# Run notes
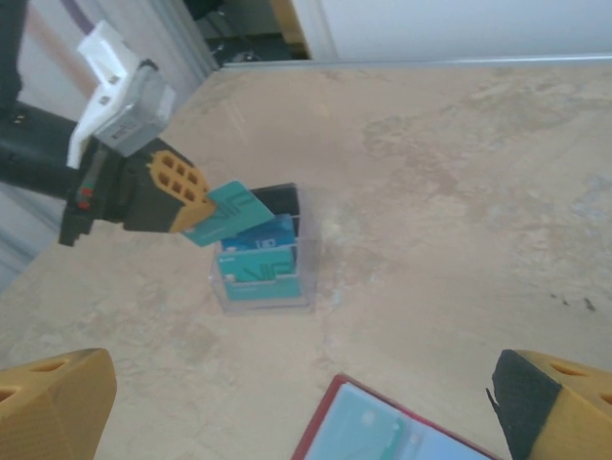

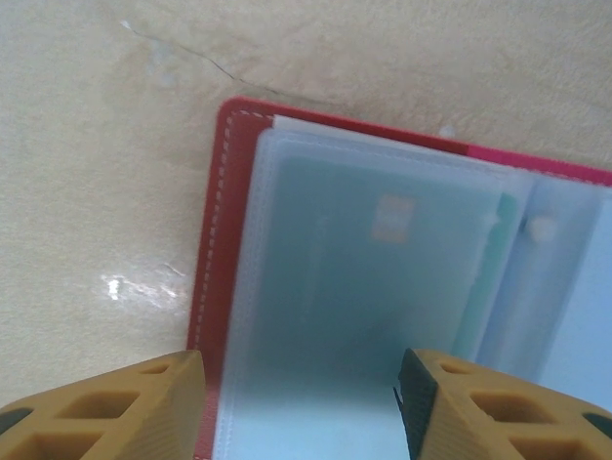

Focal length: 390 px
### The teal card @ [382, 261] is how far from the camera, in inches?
roughly 3.6 inches

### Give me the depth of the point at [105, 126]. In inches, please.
roughly 3.8 inches

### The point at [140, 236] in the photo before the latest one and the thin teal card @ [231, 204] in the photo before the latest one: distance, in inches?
roughly 12.7 inches

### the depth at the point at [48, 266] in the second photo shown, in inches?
roughly 4.2 inches

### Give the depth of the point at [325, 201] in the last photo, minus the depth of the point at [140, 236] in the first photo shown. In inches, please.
-19.3 inches

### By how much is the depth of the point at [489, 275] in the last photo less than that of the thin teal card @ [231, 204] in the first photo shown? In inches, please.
9.1 inches

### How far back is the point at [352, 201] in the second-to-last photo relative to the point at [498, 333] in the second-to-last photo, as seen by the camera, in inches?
roughly 5.9 inches

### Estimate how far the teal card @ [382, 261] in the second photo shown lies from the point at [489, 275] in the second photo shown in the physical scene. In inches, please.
roughly 1.0 inches

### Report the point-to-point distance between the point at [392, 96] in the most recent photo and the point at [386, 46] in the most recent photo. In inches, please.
roughly 0.4 inches

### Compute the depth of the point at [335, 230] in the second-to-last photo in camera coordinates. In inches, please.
roughly 17.9 inches

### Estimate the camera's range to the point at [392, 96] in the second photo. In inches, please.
roughly 3.5 inches

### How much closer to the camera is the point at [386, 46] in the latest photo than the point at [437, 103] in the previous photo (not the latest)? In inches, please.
17.3 inches

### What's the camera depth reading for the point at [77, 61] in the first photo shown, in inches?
roughly 27.1 inches

